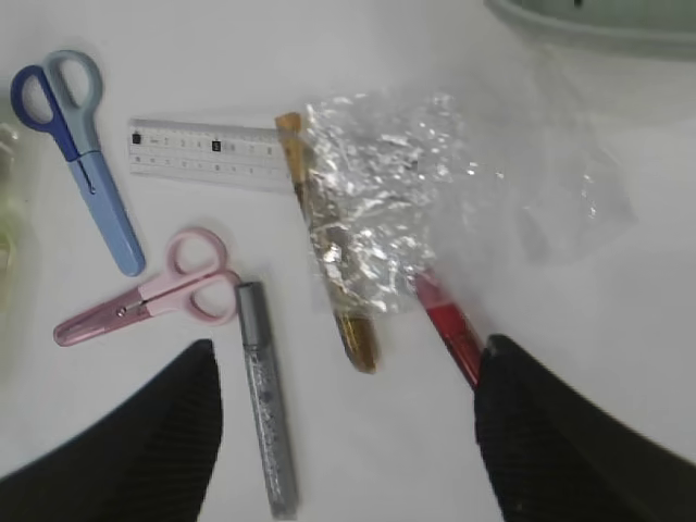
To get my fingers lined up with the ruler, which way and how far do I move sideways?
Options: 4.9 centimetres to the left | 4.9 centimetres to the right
4.9 centimetres to the left
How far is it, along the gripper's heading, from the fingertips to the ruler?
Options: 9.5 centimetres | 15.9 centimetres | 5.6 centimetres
15.9 centimetres
